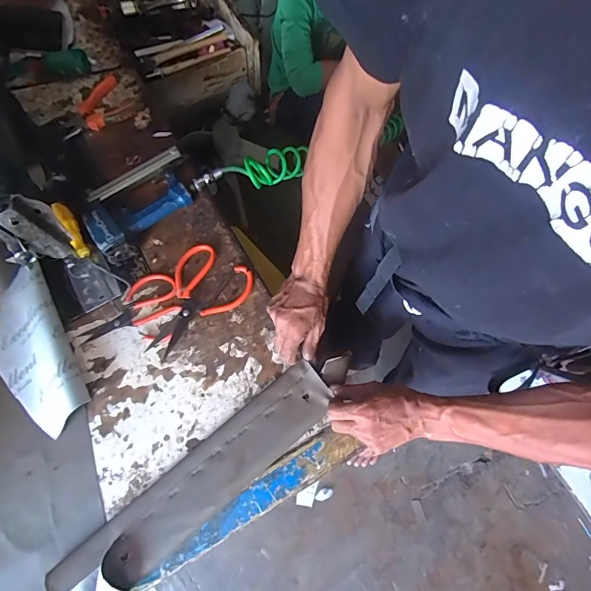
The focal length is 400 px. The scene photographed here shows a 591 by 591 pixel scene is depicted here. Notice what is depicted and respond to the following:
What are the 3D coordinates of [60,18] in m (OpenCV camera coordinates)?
(-0.457, -0.539, 0.773)

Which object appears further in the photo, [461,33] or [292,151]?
[292,151]

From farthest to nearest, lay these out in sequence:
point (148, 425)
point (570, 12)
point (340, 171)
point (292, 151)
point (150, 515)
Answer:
point (292, 151) > point (148, 425) > point (150, 515) > point (340, 171) > point (570, 12)

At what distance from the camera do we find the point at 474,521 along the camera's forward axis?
116.1 cm

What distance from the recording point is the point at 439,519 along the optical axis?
3.819ft

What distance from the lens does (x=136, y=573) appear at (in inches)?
20.20

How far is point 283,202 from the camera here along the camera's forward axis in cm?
143.1

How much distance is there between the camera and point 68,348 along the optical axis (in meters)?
0.605

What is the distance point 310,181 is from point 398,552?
1.126 meters

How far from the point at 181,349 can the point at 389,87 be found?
46.0cm

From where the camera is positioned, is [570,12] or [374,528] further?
[374,528]

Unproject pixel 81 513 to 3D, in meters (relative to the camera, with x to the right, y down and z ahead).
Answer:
(-0.302, 0.309, 0.560)

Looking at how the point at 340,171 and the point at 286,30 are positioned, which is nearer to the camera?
the point at 340,171

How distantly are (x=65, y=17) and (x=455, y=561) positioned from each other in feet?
5.357

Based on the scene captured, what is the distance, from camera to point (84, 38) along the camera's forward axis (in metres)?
0.778

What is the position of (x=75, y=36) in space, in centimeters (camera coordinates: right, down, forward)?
(-42.8, -50.3, 77.1)

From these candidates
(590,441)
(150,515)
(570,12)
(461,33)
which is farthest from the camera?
(150,515)

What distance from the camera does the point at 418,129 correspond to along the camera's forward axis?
0.318 m

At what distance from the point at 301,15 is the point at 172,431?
1.082m

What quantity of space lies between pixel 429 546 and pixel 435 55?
50.11 inches

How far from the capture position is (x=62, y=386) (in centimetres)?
57.0

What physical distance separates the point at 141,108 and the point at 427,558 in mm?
1349

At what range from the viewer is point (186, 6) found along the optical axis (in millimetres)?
919
